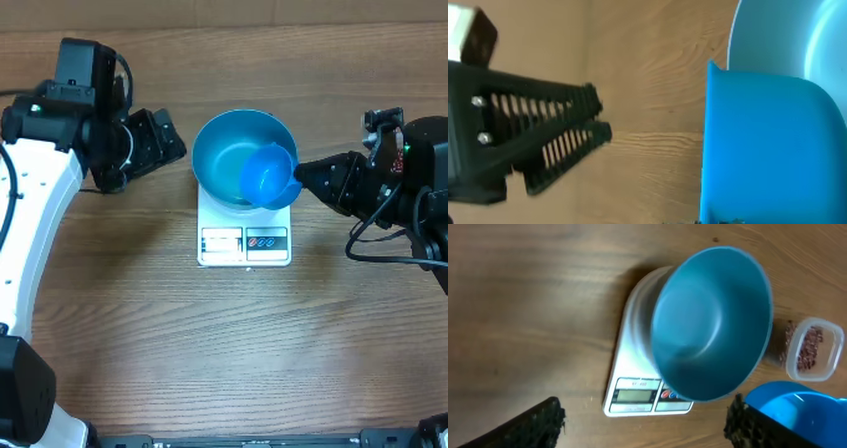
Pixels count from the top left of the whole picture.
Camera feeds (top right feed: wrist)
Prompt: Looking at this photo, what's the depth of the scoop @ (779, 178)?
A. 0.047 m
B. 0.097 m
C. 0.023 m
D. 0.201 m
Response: B

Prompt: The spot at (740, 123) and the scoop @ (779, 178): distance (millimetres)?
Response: 18 mm

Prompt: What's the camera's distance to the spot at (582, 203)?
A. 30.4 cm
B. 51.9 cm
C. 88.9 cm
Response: C

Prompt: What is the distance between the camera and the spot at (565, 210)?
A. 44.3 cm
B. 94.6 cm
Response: B

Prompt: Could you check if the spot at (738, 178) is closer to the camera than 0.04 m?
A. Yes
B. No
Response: B

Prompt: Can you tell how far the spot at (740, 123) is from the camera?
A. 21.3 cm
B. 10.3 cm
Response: B

